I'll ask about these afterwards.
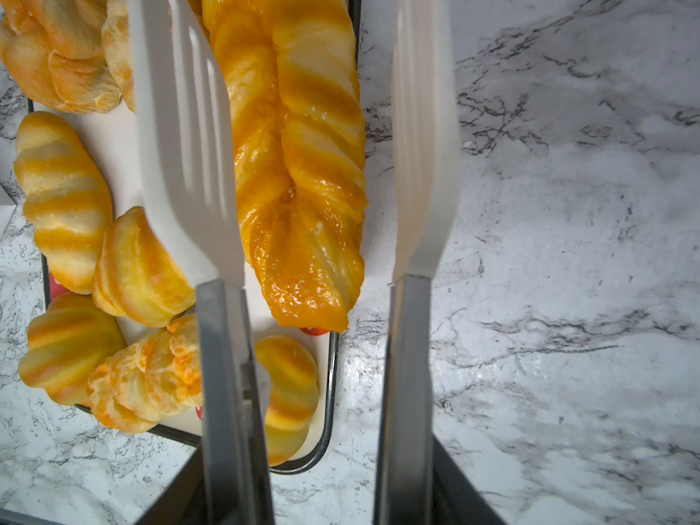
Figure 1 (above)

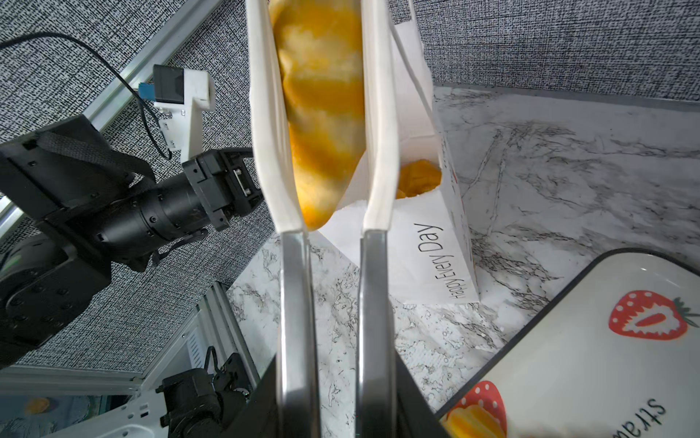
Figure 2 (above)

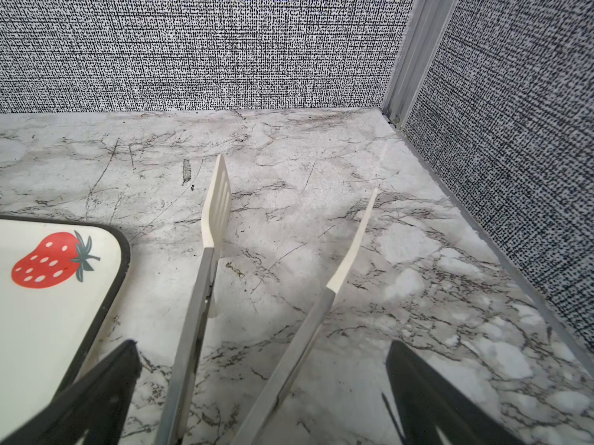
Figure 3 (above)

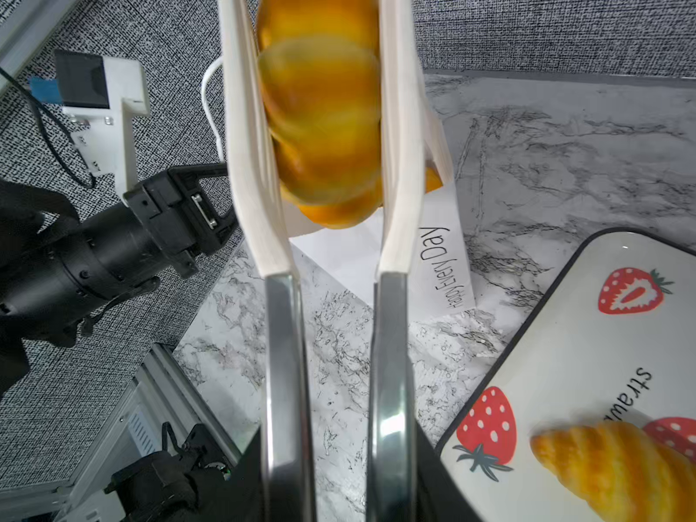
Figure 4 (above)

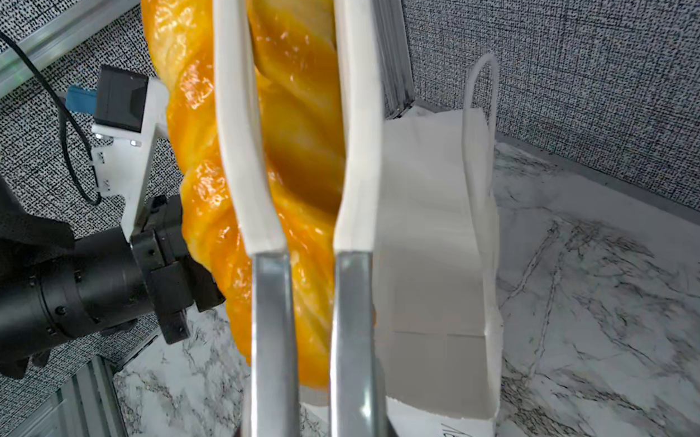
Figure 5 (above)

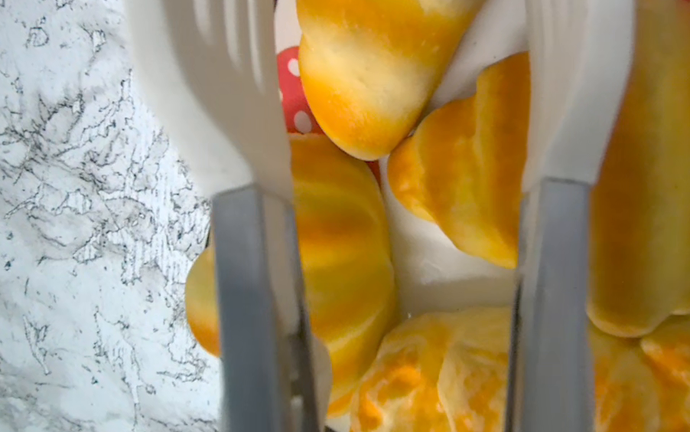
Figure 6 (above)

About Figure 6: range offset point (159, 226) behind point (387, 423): 9.2 centimeters
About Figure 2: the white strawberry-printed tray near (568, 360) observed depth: 27.2 centimeters
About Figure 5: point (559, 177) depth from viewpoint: 57.3 centimeters
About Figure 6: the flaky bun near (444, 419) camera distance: 15.4 centimeters
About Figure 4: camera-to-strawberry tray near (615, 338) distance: 31.7 centimeters
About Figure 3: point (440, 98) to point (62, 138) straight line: 53.5 centimeters
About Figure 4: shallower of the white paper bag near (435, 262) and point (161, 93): The white paper bag near (435, 262)
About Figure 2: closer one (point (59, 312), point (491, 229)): Point (59, 312)
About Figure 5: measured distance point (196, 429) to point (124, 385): 16.2 centimeters
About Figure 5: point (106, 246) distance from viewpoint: 20.5 centimeters
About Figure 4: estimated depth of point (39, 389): 49.2 centimeters
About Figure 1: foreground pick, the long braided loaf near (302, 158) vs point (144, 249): The long braided loaf near (302, 158)
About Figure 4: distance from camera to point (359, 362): 42.7 centimeters
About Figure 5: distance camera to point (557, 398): 41.8 centimeters
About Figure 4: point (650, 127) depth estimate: 37.7 centimeters
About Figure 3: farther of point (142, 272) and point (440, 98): Point (440, 98)
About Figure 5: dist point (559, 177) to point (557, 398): 29.4 centimeters
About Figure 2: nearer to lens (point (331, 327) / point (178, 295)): Point (331, 327)
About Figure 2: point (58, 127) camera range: 18.3 centimeters
